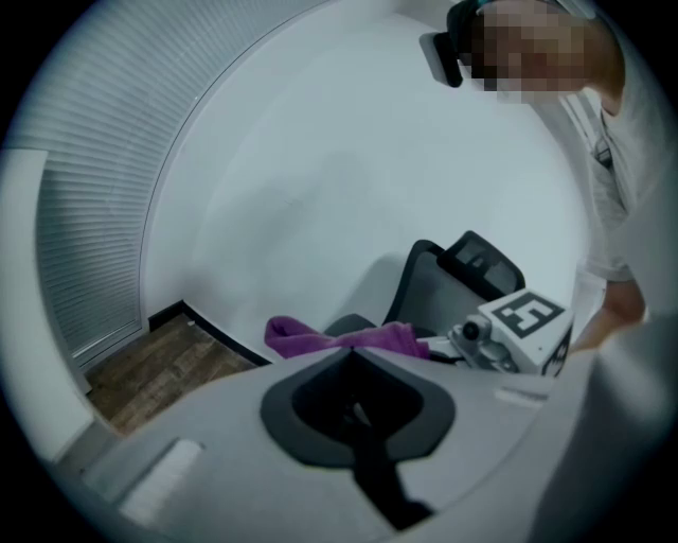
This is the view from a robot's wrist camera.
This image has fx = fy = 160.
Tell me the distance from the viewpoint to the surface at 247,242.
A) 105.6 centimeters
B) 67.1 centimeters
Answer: B) 67.1 centimeters
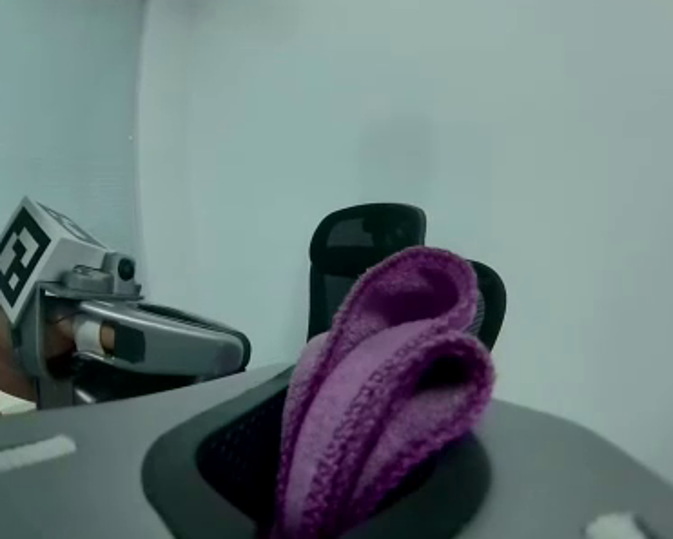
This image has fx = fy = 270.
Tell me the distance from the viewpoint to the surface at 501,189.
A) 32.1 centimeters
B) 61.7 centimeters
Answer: B) 61.7 centimeters
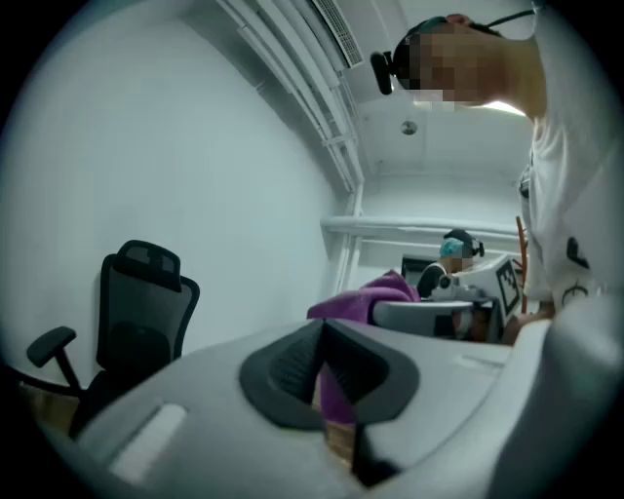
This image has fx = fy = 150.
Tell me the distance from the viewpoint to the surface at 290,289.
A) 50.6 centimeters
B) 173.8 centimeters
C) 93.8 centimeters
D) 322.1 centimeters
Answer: B) 173.8 centimeters
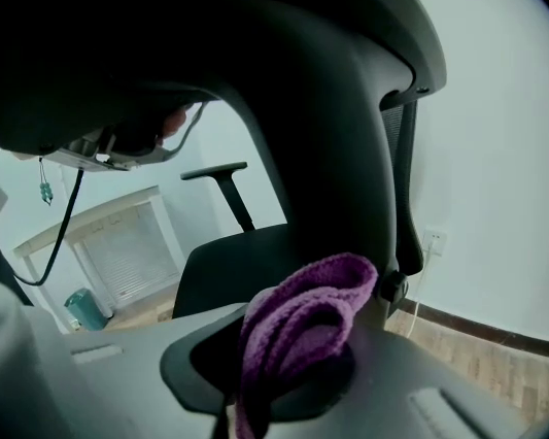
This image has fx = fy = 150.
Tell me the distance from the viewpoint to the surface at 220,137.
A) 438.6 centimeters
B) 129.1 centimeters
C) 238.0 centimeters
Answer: B) 129.1 centimeters
